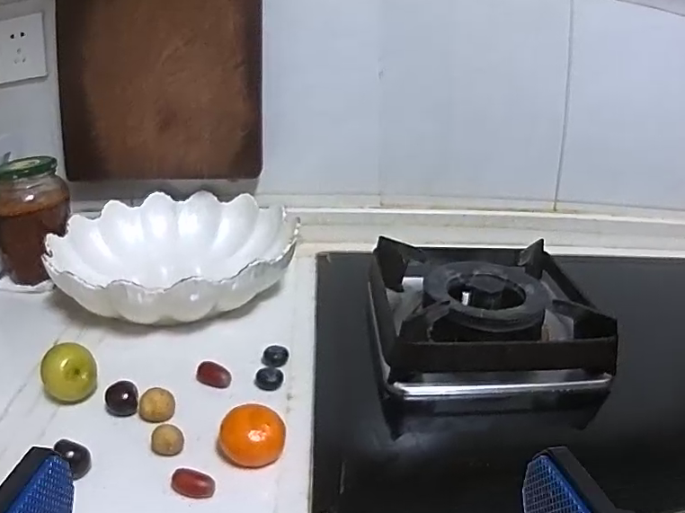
> Which direction, left or right in the image, do you nudge the green apple to move it nearer the orange mandarin @ [253, 434]?
right
> Is the x-value of the green apple larger than that of the orange mandarin @ [253, 434] in the image?
no
